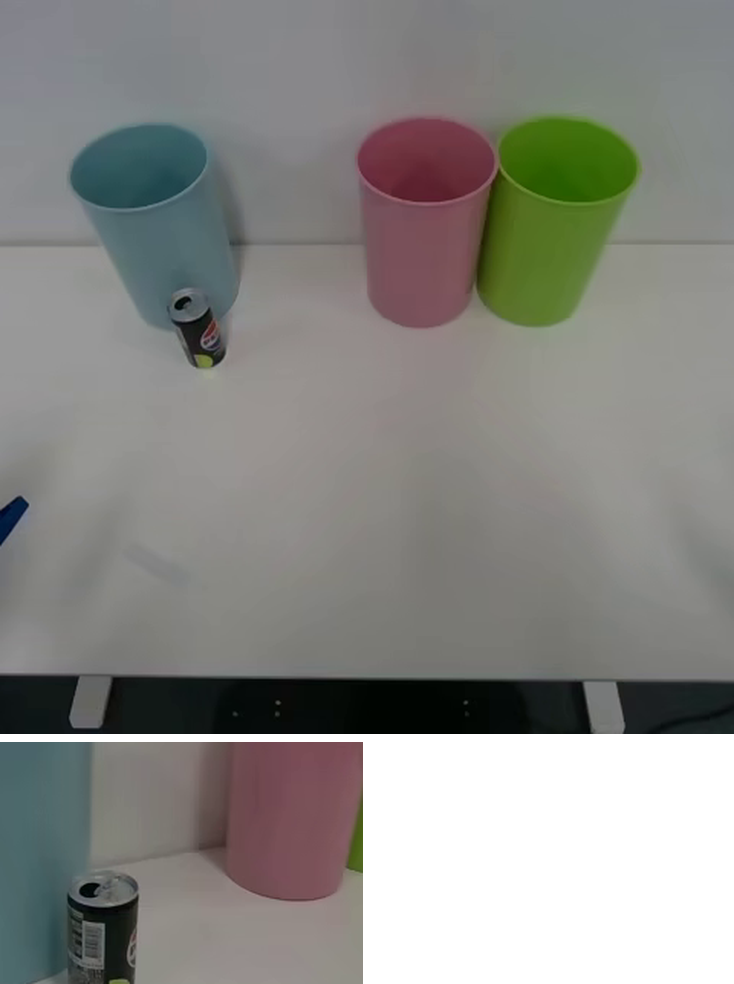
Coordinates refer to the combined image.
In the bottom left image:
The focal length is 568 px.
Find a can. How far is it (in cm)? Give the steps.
Pixel: (104, 943)
Opposite edges: (66, 942), (136, 942)
Size in pixels = 136 − 66 = 70 px
Physical size ≈ 5.0 cm
Depth = focal length × physical size / size in pixels = 568 × 5.0 / 70 = 40.6 cm
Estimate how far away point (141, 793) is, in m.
0.65
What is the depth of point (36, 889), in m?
0.43
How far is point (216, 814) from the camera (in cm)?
72.9
